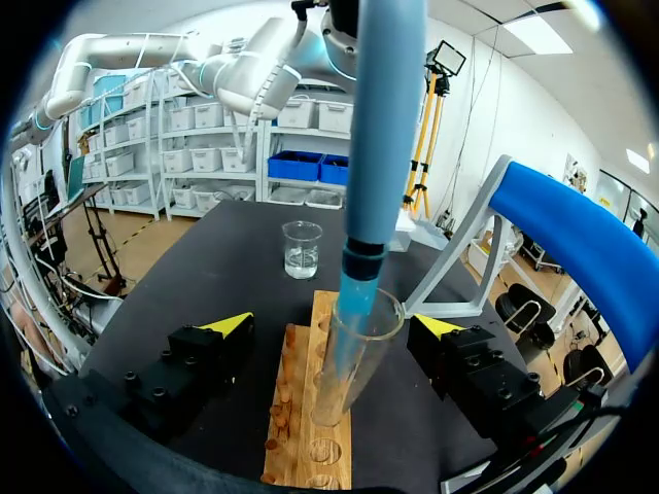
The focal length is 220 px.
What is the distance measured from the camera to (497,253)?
0.256m

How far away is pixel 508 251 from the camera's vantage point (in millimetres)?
1856

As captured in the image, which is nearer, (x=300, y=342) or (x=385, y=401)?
(x=385, y=401)

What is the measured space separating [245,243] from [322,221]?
0.218 meters

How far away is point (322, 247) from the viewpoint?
18.45 inches

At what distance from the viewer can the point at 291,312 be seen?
30.5 cm

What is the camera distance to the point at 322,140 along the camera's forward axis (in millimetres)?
2051

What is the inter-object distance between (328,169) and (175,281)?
1.456 metres

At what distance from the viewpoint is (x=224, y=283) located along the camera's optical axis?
1.085 ft

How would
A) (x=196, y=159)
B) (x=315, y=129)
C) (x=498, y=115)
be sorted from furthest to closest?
(x=498, y=115) → (x=196, y=159) → (x=315, y=129)

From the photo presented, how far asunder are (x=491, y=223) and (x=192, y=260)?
3260 millimetres

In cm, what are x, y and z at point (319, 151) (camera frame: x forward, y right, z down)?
(211.6, -14.8, -91.7)

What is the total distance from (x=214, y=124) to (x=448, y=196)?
8.515 ft

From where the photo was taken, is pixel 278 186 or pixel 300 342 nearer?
pixel 300 342

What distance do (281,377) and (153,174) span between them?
8.829ft

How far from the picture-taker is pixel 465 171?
7.094 ft

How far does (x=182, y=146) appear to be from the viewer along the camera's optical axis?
1.911m

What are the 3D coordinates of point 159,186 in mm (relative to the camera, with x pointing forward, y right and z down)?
(1836, -2005, -616)

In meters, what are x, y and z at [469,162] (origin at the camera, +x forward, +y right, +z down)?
(2.099, 1.601, -0.931)

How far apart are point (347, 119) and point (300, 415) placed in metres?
1.642

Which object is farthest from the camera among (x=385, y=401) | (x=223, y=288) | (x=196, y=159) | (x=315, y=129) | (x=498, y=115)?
(x=498, y=115)

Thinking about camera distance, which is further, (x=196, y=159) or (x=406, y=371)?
(x=196, y=159)

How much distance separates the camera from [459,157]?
2.007m
